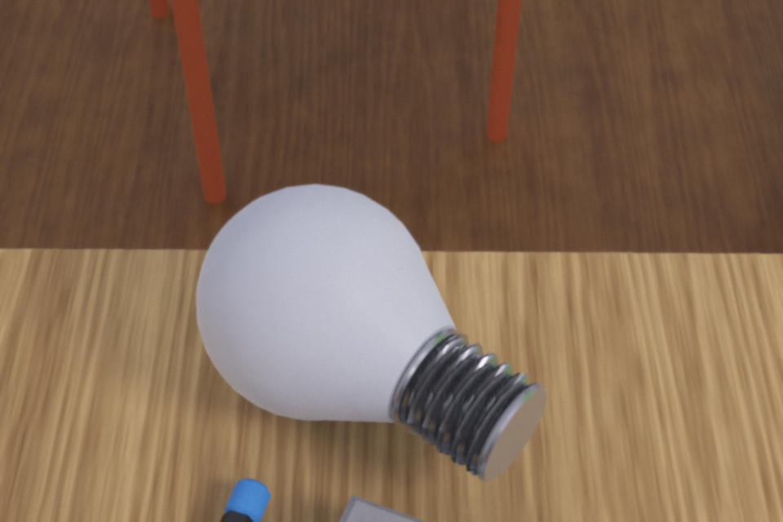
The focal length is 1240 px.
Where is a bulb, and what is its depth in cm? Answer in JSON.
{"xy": [354, 329], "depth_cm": 26.9}
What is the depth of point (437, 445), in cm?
27.2
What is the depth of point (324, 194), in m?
0.284
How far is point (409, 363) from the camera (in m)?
0.272
